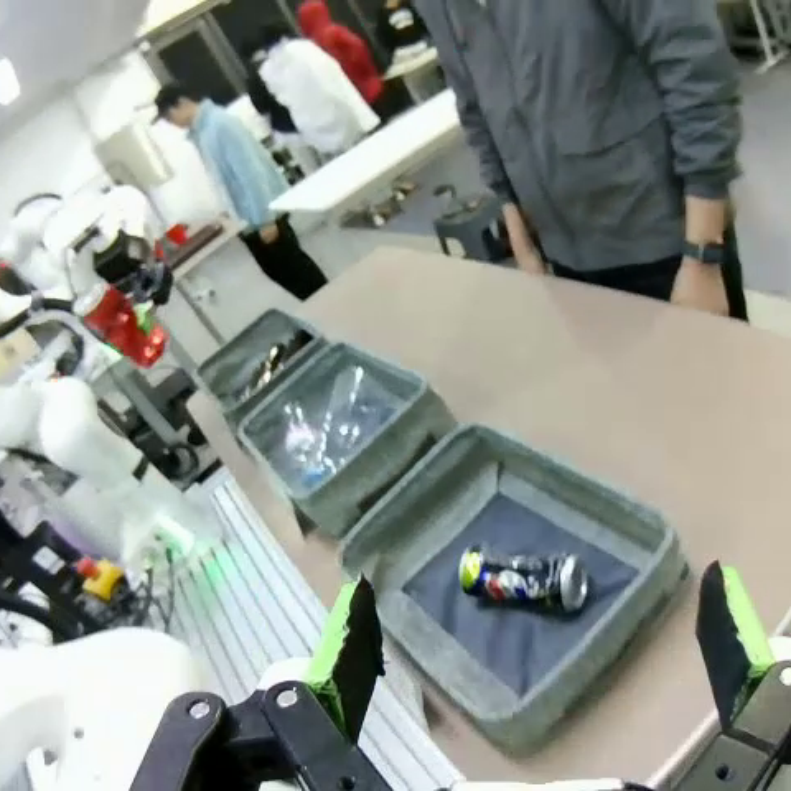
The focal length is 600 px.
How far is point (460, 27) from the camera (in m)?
0.740
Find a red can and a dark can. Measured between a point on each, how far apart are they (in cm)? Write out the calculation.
Red can: at (131, 325), depth ≈ 67.4 cm
Dark can: at (521, 579), depth ≈ 51.4 cm
Offset across the image ≈ 51.1 cm
Depth offset = 67.4 - 51.4 = 16.0 cm
Total distance = √(offset across the image² + depth offset²) = √(51.1² + 16.0²) = 53.5 cm
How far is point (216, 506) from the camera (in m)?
1.195
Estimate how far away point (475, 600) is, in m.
0.570
